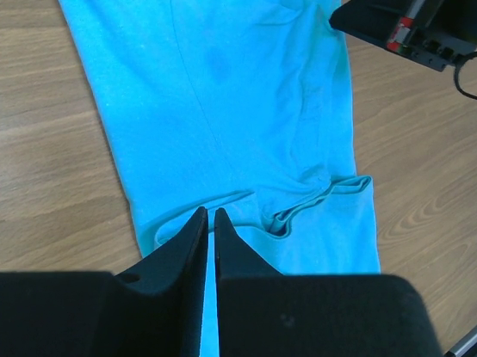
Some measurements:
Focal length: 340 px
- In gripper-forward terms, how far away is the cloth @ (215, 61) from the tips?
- 14.5 cm
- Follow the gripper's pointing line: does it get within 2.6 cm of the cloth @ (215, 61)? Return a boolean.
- true
